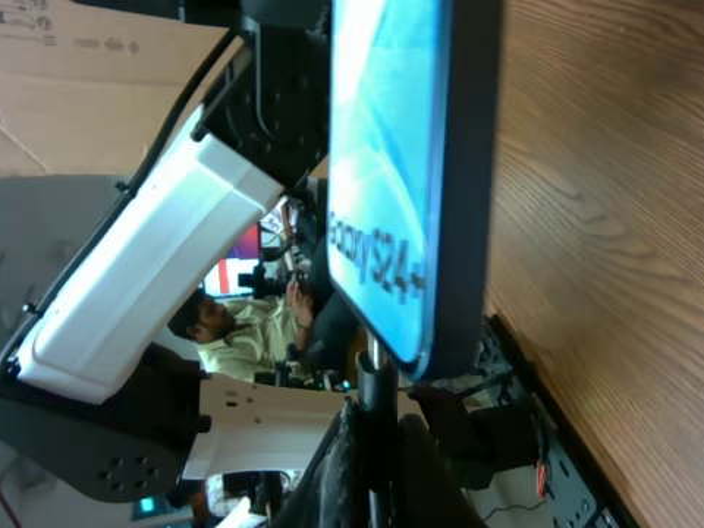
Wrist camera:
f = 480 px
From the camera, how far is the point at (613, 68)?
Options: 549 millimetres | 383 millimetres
383 millimetres
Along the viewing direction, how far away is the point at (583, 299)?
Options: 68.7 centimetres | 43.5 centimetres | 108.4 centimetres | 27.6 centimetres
43.5 centimetres
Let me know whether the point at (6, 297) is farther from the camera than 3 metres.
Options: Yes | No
Yes
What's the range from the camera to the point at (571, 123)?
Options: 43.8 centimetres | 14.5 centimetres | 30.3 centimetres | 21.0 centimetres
43.8 centimetres
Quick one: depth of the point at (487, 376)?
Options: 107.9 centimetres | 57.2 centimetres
57.2 centimetres
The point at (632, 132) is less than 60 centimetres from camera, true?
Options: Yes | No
Yes
